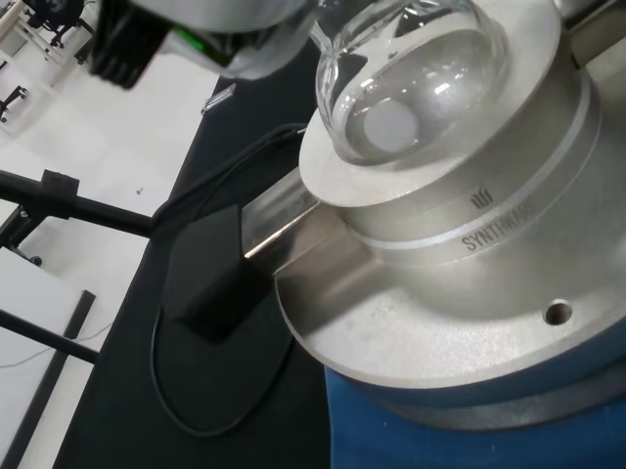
The point at (73, 106) is at a depth of 424.8 cm.
The point at (76, 67) is at a depth of 485.3 cm.
The point at (2, 278) is at a depth of 207.2 cm.
The point at (460, 251) is at a depth of 14.5 cm.
The point at (222, 119) is at a depth of 56.9 cm.
The point at (478, 93) is at a depth of 13.5 cm.
The z-distance from the camera to the point at (345, 280) is 17.2 cm.
